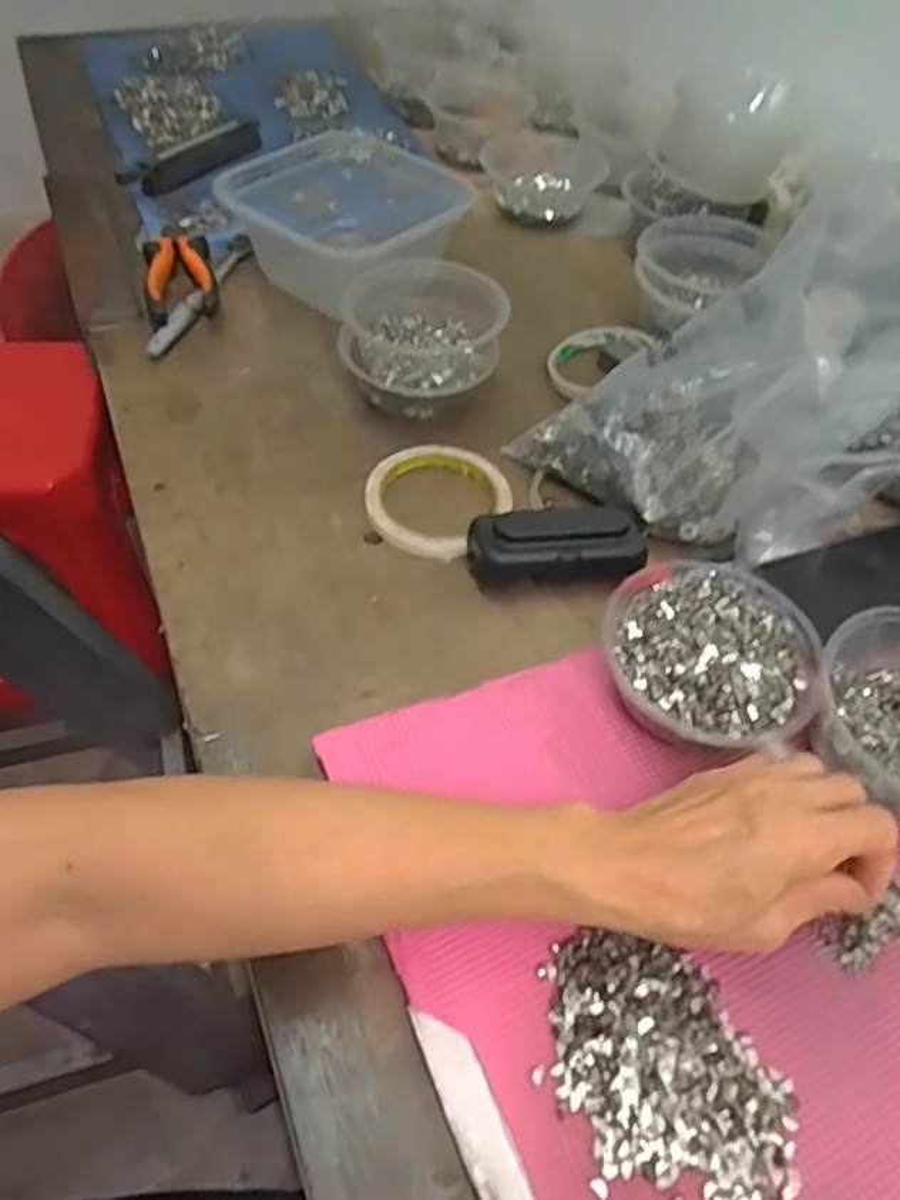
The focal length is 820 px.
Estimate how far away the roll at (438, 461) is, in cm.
55.7
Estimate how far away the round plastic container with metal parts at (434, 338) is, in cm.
60.8
